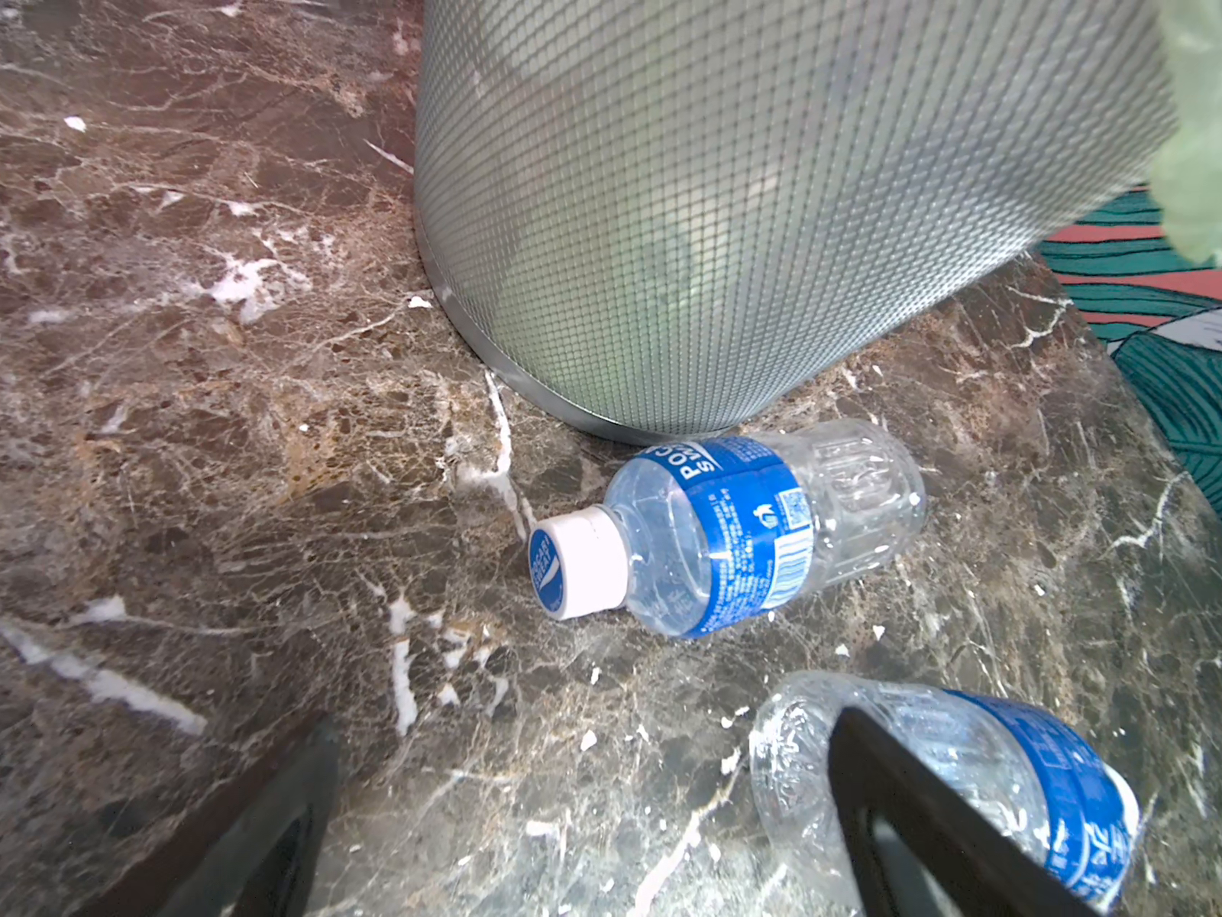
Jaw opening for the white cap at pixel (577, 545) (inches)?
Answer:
1.3 inches.
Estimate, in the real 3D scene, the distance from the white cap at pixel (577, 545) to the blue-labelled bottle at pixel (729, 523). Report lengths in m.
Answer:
0.048 meters.
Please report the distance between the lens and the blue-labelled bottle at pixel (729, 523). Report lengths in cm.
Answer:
16.1 centimeters.
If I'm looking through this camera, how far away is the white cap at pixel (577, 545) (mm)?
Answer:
156 millimeters.
